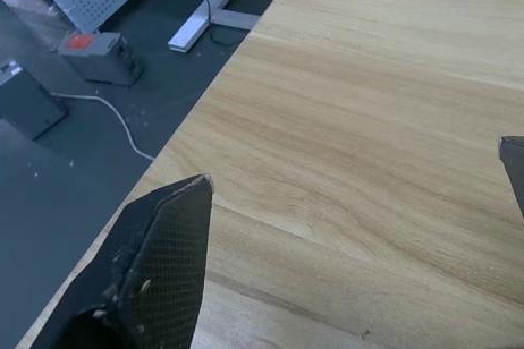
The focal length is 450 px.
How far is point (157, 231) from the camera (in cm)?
7.5
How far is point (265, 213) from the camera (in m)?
0.161
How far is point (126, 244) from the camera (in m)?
0.071
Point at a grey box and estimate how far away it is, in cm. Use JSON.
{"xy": [10, 92], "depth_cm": 105.8}
